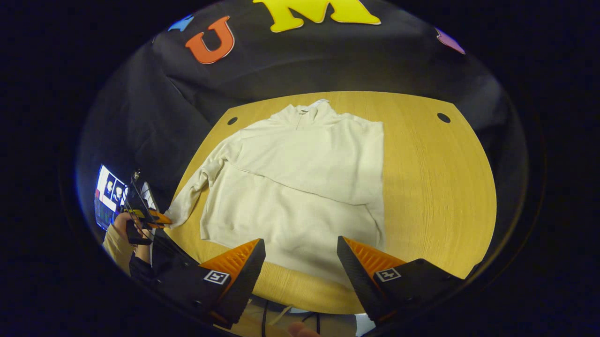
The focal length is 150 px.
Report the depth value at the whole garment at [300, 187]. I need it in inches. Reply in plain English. From where the picture was taken, the whole garment at [300, 187] is about 11.8 inches away.
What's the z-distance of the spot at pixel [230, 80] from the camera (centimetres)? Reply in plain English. The estimated depth of the spot at pixel [230, 80] from the camera is 53.2 centimetres.
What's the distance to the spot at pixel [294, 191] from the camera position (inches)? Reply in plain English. The estimated depth of the spot at pixel [294, 191] from the camera is 11.9 inches.
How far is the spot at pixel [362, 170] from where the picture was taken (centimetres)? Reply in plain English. The spot at pixel [362, 170] is at a depth of 28.7 centimetres.
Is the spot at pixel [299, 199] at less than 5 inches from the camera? no
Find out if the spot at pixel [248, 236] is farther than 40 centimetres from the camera no
